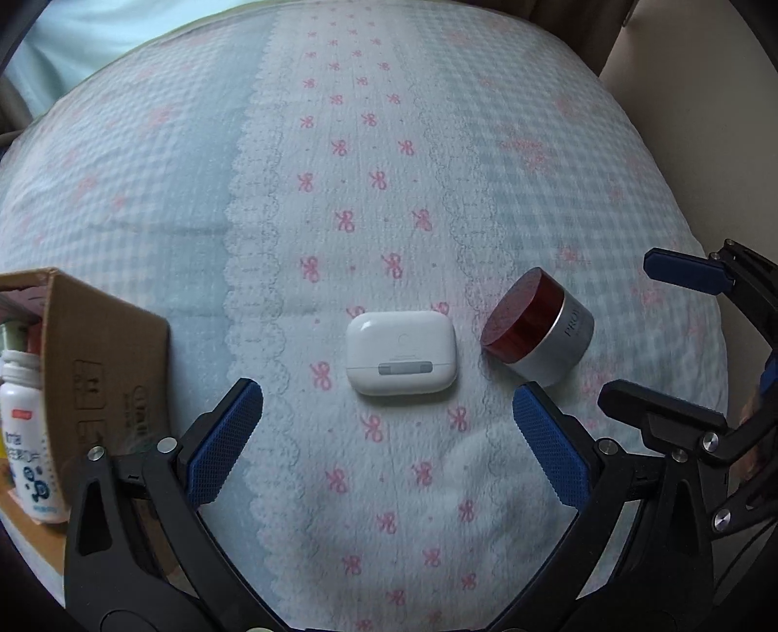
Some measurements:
Q1. How wide do my fingers need to spread to hold the white earbud case at (395, 352) (mm)? Number only.
A1. 56

Q2. i need the depth for the white earbud case at (395, 352)
Give it in mm. Number only.
A2. 147

